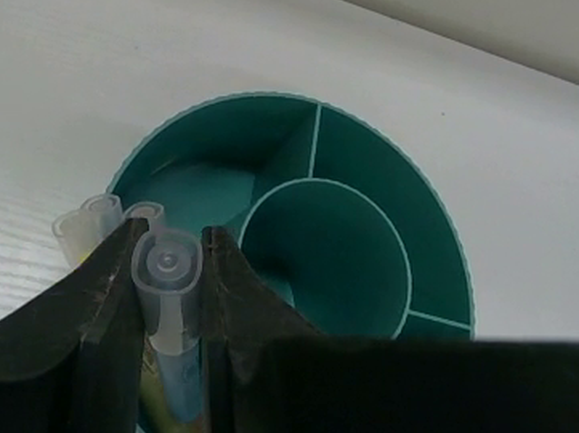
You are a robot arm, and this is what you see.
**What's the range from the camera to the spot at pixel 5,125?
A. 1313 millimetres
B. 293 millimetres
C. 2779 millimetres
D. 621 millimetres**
B

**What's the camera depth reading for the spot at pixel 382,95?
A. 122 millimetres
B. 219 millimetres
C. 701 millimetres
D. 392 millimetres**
D

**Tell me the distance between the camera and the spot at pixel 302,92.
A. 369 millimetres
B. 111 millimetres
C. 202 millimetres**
A

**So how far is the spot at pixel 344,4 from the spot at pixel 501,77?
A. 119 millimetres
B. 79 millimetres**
A

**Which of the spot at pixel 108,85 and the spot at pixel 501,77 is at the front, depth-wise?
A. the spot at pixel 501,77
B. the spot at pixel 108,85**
B

